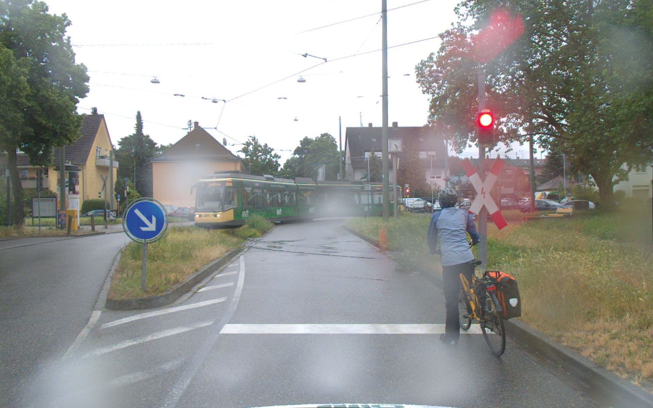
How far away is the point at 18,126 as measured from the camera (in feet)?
88.3

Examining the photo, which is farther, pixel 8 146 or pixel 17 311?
pixel 8 146

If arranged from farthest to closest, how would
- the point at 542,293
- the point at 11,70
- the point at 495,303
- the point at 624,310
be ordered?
the point at 11,70 → the point at 542,293 → the point at 624,310 → the point at 495,303

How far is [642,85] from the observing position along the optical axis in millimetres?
23270

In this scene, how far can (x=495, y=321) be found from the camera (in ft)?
18.2

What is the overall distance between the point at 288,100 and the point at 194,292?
16.1 meters

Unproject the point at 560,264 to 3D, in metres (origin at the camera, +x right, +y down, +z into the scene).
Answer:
(3.18, 0.84, 7.65)

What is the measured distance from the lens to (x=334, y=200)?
157 ft

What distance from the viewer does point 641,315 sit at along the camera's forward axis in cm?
624

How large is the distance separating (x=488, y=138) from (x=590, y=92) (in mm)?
9525

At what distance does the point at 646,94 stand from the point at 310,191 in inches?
1118

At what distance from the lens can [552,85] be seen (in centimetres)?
3075

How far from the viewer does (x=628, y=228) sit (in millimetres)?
18372

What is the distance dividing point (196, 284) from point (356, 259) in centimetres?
615

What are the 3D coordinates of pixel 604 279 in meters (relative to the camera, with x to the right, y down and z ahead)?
(3.32, 0.91, 6.69)

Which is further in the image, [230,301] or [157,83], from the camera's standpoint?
[157,83]

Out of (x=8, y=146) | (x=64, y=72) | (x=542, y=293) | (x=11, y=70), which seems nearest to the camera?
(x=542, y=293)

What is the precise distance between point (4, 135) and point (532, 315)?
25645 millimetres

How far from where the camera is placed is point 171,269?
10726mm

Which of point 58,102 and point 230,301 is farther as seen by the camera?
point 58,102

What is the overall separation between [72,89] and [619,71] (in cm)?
2680

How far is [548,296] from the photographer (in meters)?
7.14

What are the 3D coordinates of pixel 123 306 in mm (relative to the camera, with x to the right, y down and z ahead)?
(-3148, 1527, 8305)
